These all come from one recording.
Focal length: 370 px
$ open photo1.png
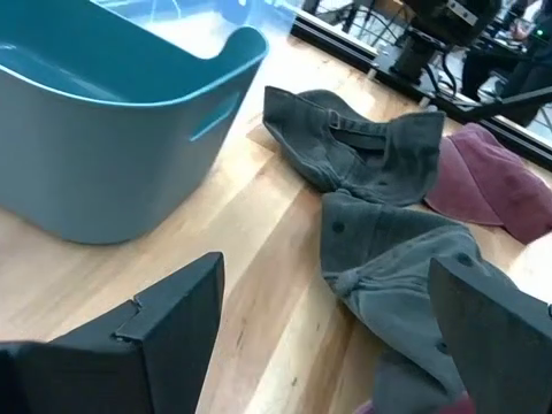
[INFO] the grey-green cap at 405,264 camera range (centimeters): 21.8
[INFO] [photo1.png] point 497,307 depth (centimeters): 7.2
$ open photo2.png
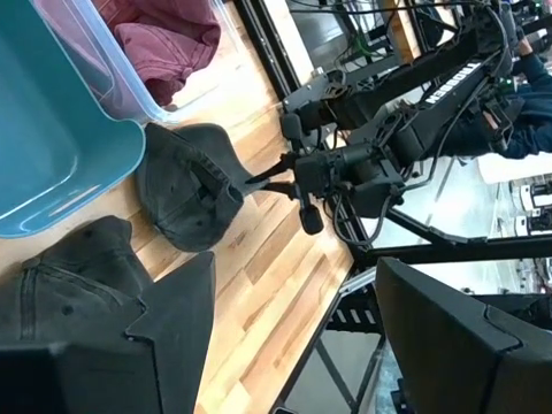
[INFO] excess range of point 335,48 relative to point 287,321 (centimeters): 185.2
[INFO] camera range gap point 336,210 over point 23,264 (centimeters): 47.4
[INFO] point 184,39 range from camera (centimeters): 45.0
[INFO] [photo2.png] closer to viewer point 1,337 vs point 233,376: point 1,337
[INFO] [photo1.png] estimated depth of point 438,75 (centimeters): 66.8
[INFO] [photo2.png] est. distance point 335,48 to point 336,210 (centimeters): 203.7
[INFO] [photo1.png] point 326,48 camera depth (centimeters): 68.7
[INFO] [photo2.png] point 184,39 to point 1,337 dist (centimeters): 36.5
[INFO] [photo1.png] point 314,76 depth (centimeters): 58.2
